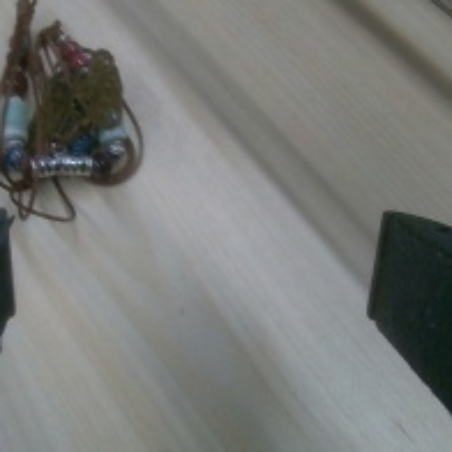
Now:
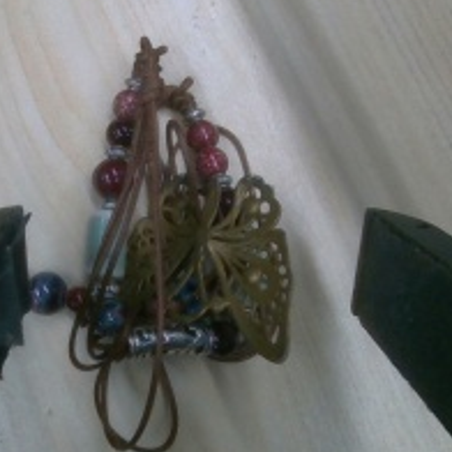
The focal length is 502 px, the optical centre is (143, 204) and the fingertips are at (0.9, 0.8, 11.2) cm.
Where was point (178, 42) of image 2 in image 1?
[49, 6]
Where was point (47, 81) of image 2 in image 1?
out of view
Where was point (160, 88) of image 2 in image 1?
[38, 28]
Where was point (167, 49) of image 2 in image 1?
[36, 0]
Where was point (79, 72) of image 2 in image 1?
out of view
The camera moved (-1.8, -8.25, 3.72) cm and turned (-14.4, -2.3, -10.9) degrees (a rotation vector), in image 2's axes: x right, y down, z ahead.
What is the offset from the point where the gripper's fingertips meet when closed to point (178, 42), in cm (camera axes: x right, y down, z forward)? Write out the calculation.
In image 1: (49, 6)
Lens distortion: small
Without the rotation = (49, 6) rotated by (14.4, 2.3, 10.9) degrees = (115, -173)
Parallax in y = -173 - 42 = -215 px
Pixels from centre = -173 - 204 = -377 px
Depth = (focal length · move down - pixels from centre · move ahead) / parallax = (502 · (-8.25) - (-377) · 3.72) / (-215) = (-4141.5 - (-1402.44)) / (-215) = -2739.06 / (-215) = 12.7 cm
Right of the camera = (x - centre x) · depth / focal length = (178 - 143) · 12.7 / 502 = 0.9 cm
Down from the camera = (y - centre y) · depth / focal length = (42 - 204) · 12.7 / 502 = -4.1 cm
From the fingertips = (right, down, depth) - fingertips = (0.9, -4.1, 12.7) - (0.9, 0.8, 11.2) = (0.0, -4.9, 1.5) cm
If I closed now, would that point be between the fingertips? no
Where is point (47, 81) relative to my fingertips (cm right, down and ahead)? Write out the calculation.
In image 1: out of view, so can't triangulate
Estimated depth ≈ 12.6 cm
Right of the camera = (x - centre x) · depth / focal length = (47 - 143) · 12.6 / 502 = -2.4 cm
Down from the camera = (y - centre y) · depth / focal length = (81 - 204) · 12.6 / 502 = -3.1 cm
From the fingertips = (right, down, depth) - fingertips = (-2.4, -3.1, 12.6) - (0.9, 0.8, 11.2) = (-3.3, -3.9, 1.4) cm
If I closed now, would that point be between the fingertips? no
